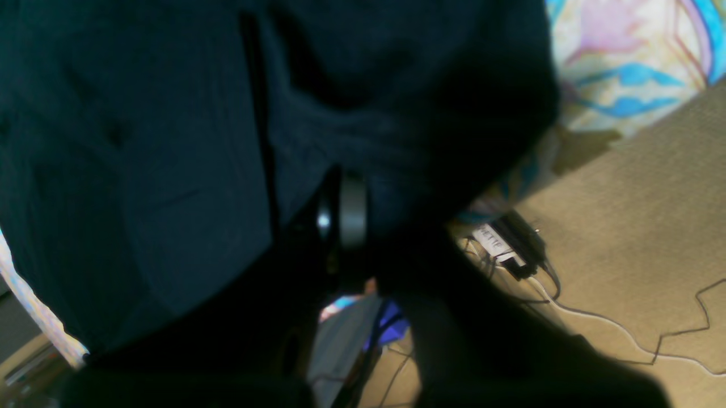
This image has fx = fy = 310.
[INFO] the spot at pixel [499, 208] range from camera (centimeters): 10.0
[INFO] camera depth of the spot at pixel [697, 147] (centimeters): 57.7
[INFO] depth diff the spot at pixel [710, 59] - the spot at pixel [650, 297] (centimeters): -65.8
